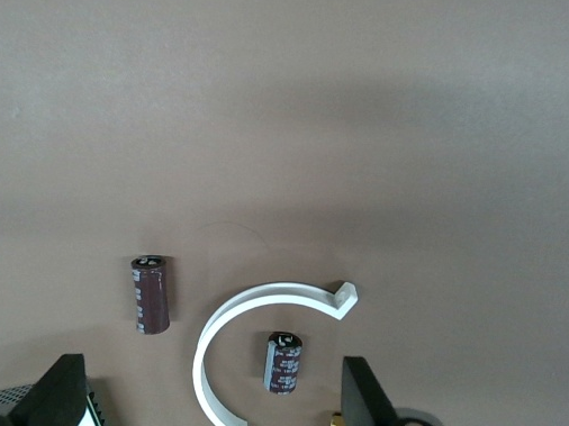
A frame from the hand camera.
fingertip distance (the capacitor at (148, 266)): 8.1 in
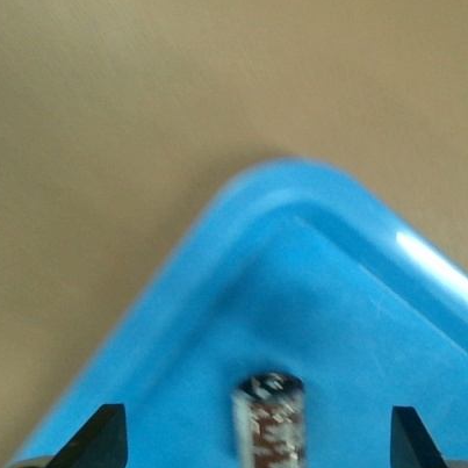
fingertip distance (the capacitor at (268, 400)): 0.8 in
